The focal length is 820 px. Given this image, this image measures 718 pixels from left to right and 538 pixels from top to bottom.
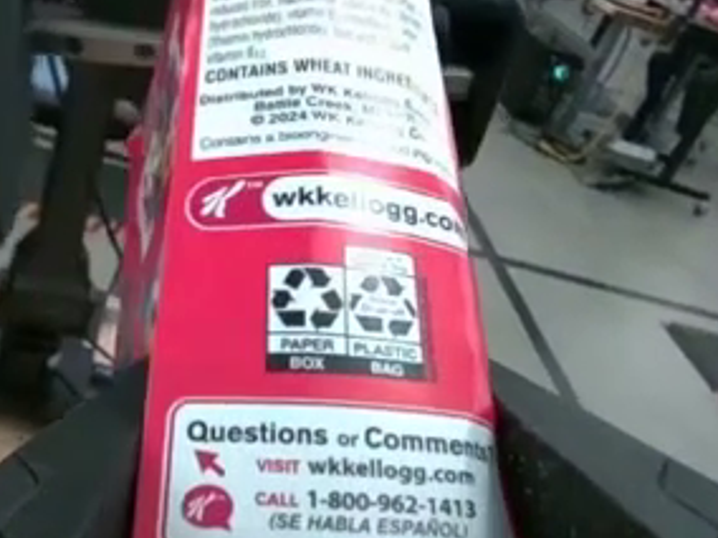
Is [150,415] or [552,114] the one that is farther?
[552,114]

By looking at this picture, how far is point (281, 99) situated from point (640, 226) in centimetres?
494.4

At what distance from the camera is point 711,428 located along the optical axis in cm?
321.0

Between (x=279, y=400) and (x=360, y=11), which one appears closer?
(x=279, y=400)

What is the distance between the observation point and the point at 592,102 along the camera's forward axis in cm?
564.1

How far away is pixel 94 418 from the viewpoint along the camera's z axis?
8.1 cm

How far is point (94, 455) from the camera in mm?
74

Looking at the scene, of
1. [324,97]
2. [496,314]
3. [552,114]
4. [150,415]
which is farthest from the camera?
[552,114]

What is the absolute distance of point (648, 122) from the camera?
551.6 centimetres

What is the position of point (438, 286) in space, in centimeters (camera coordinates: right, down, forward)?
(0.9, 0.2, 10.0)

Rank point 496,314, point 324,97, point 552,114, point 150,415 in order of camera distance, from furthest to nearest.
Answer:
point 552,114 → point 496,314 → point 324,97 → point 150,415

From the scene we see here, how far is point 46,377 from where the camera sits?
0.743 metres

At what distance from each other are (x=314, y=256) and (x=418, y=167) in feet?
0.070

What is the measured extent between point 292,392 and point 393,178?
0.108ft

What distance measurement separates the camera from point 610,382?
321.3 centimetres

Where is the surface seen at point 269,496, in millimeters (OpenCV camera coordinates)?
(-9, 23, 81)

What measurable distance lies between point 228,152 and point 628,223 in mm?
4864

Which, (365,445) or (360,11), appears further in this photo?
(360,11)

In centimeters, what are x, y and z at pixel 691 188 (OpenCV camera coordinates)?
(211.1, -52.5, 564.2)

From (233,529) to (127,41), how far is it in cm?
19.5

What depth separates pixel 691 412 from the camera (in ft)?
10.645

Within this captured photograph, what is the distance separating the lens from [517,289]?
11.709 feet

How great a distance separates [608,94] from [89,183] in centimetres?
540.2
